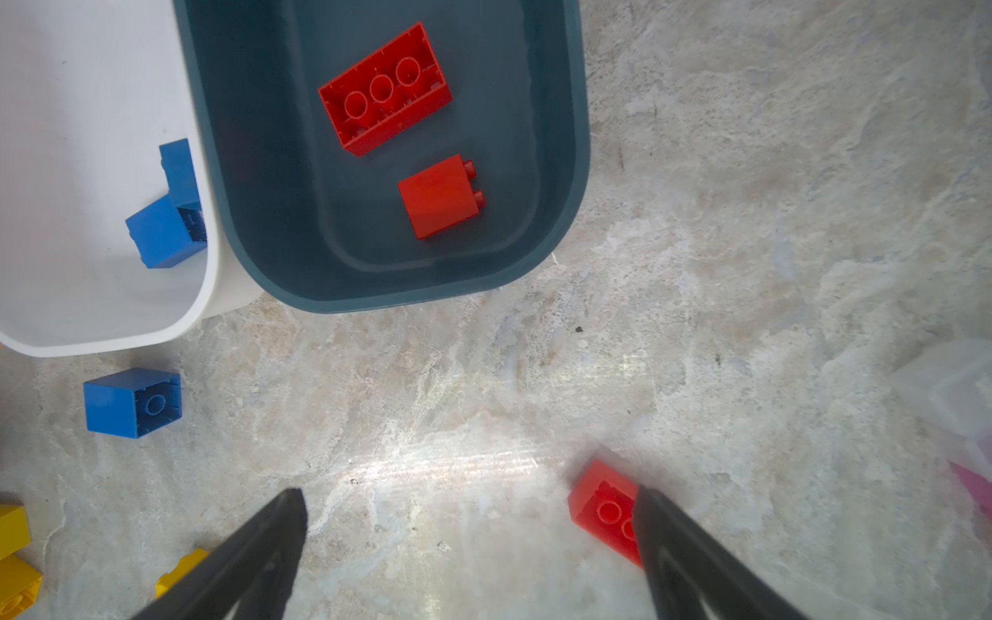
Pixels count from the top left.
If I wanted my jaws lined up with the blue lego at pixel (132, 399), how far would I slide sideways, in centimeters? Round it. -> left: 21 cm
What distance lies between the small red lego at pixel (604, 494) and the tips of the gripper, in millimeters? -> about 136 mm
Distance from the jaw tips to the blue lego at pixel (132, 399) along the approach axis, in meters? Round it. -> about 0.12 m
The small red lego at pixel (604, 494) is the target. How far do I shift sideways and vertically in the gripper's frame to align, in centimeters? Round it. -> right: 8 cm, down: 9 cm
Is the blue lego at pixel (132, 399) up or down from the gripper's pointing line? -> down
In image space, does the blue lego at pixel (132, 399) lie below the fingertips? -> no
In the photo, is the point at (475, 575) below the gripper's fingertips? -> yes
